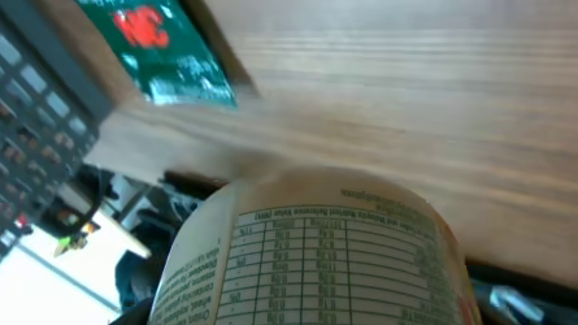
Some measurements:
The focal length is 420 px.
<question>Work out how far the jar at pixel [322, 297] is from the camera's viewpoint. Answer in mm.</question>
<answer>64 millimeters</answer>
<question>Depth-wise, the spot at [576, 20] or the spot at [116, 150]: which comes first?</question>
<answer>the spot at [576, 20]</answer>
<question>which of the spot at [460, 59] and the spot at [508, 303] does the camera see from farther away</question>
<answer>the spot at [508, 303]</answer>
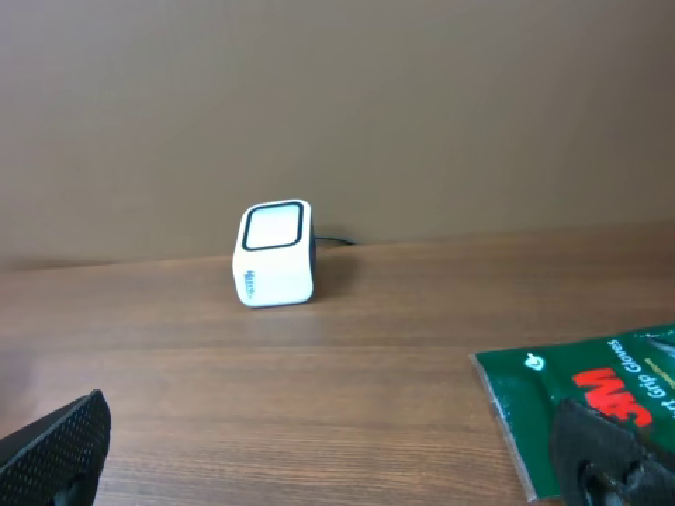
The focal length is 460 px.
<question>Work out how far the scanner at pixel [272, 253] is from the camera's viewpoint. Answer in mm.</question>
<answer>510 millimeters</answer>
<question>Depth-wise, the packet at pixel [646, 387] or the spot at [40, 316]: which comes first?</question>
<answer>the packet at pixel [646, 387]</answer>
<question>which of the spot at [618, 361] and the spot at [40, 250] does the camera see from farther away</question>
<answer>the spot at [40, 250]</answer>
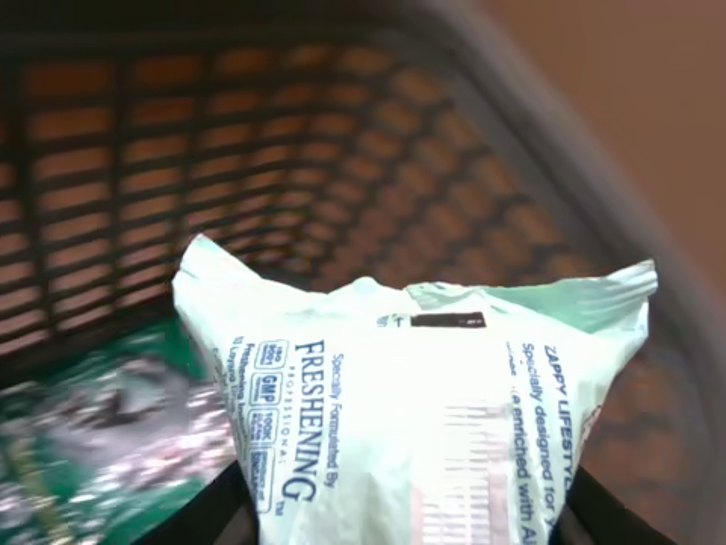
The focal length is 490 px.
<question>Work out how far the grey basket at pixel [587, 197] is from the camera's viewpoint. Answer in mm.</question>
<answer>241 millimeters</answer>
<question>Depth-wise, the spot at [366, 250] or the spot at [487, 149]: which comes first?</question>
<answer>the spot at [487, 149]</answer>
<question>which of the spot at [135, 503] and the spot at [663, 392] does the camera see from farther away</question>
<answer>the spot at [135, 503]</answer>
